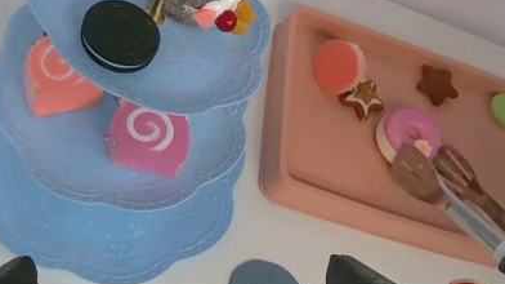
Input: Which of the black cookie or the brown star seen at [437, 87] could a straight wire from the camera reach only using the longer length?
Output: The brown star.
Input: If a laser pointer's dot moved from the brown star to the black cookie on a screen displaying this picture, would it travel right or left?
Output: Left.
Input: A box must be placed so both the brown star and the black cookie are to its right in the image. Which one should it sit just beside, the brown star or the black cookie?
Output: The black cookie.
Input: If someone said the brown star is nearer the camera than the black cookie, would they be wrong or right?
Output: Wrong.
